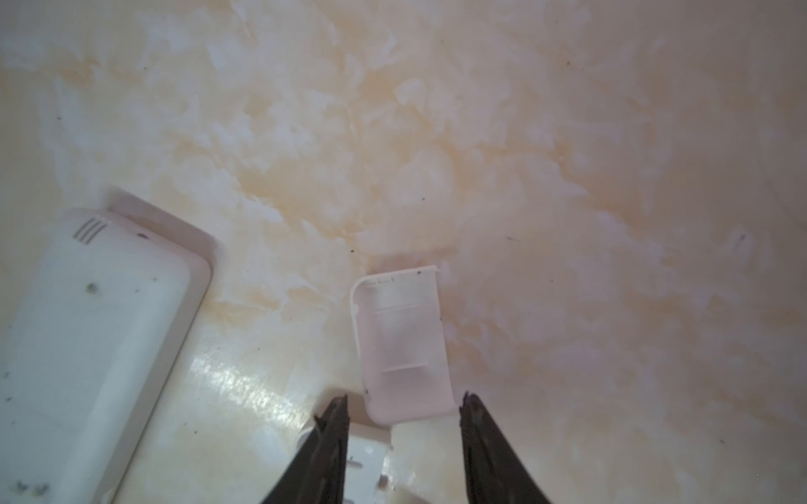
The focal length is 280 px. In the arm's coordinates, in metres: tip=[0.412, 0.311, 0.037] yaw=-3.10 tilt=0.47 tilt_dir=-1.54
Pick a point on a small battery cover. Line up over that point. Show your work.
Small battery cover: at (402, 345)
Going straight down, the gripper lands at: (397, 379)
Gap right in the picture: about 0.002 m
Gap up in the picture: about 0.014 m
Picture right, in the arm's axes = (cos(yaw), sin(yaw)) = (cos(-3.10), sin(-3.10)) = (-0.999, -0.042)
Picture up, in the arm's axes = (-sin(yaw), cos(yaw)) = (0.042, -0.999)
Move = gap right * picture right + gap up * picture up = 0.002 * (-0.999, -0.042) + 0.014 * (0.042, -0.999) = (-0.001, -0.014) m
New position = tip + move = (0.412, 0.311) + (-0.001, -0.014) = (0.411, 0.297) m
Length of the move = sqrt((-0.001)^2 + (-0.014)^2) = 0.014 m
Lined up already (within 0.02 m)? 0.014 < 0.02, so yes
